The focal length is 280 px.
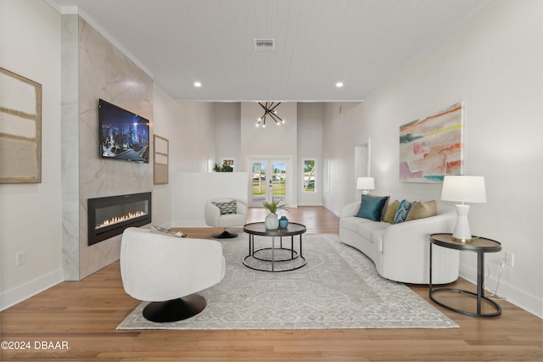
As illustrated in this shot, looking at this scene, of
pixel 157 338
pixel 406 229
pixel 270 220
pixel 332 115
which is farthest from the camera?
pixel 332 115

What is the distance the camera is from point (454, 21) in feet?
10.8

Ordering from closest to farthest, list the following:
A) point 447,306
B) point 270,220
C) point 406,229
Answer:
point 447,306 → point 406,229 → point 270,220

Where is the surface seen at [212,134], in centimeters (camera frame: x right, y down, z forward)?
(-234, -185, 1099)

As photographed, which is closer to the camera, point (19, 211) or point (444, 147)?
point (19, 211)

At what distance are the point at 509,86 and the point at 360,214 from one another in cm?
276

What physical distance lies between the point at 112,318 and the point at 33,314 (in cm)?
70

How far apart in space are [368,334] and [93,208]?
3246 millimetres

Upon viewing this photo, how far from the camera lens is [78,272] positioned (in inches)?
124

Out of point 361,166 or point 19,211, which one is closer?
point 19,211

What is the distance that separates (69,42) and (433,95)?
463 cm

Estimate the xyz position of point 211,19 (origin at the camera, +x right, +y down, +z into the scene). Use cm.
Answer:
(-71, -190, 327)

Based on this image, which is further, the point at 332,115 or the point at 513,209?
the point at 332,115

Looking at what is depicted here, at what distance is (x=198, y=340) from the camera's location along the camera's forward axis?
202cm

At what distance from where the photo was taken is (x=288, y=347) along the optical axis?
193 cm

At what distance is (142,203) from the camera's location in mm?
4746

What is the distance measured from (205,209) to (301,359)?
416 centimetres

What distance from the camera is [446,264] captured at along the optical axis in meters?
2.99

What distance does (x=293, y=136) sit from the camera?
35.7ft

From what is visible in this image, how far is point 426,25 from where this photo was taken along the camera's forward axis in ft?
11.1

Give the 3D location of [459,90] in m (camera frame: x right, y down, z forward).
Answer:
(2.28, -1.10, 3.36)

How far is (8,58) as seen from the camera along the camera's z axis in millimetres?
2475

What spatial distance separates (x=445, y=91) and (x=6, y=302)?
5.27m
